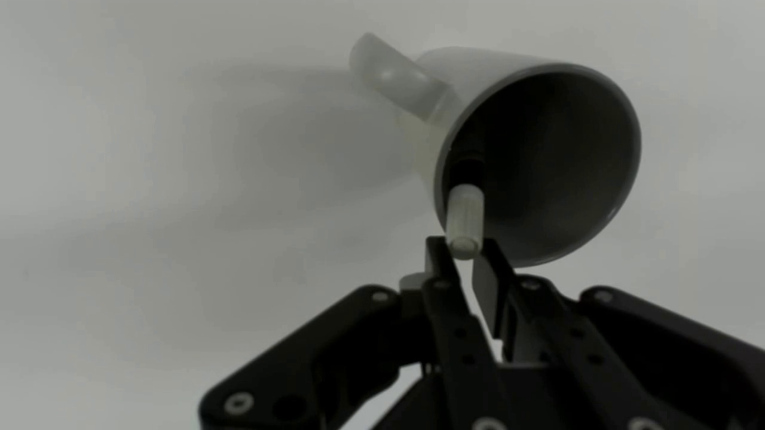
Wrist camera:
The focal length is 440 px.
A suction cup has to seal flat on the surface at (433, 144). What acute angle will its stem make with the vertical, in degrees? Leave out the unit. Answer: 88
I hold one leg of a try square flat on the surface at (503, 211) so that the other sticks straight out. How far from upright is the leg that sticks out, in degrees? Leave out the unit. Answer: 89
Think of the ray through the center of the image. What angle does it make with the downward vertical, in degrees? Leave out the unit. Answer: 29
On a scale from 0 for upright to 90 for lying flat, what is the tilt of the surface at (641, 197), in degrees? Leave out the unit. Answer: 90
